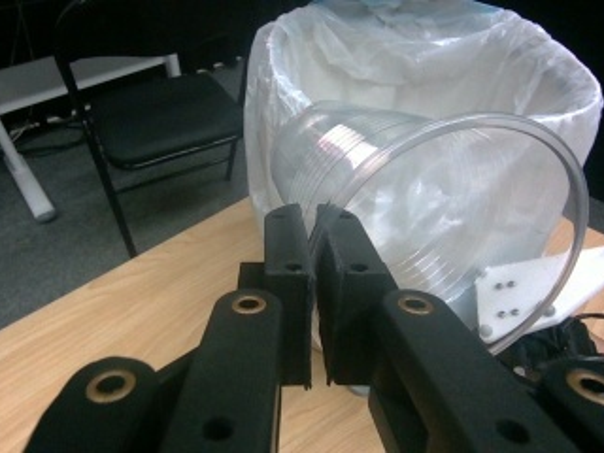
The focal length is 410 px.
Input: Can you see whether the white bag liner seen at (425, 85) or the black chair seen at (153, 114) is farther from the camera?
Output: Seen from the camera, of the white bag liner seen at (425, 85) and the black chair seen at (153, 114) the further one is the black chair.
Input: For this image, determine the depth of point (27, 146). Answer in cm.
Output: From the viewpoint of this photo, point (27, 146) is 179.9 cm away.
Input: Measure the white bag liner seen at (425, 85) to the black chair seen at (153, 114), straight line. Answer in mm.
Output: The actual distance between the white bag liner seen at (425, 85) and the black chair seen at (153, 114) is close to 891 mm.
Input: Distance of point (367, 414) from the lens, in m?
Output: Relative to the camera, point (367, 414) sits at a depth of 0.337 m.
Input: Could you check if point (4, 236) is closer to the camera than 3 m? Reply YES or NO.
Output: YES
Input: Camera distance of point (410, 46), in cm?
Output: The distance from the camera to point (410, 46) is 33.7 cm.
